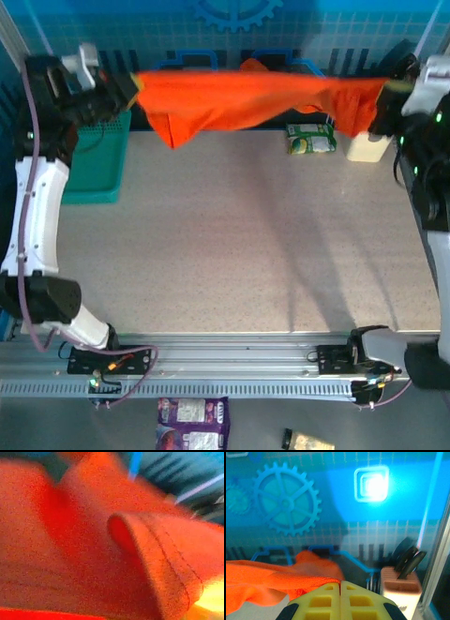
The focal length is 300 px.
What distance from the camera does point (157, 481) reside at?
77.0 cm

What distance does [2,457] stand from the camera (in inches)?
22.04

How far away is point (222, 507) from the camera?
746 millimetres

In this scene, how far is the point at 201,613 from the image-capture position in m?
0.079

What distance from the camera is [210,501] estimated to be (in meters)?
0.756

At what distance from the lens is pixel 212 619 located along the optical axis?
2.96 inches

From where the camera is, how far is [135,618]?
0.079m

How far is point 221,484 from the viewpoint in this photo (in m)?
0.849
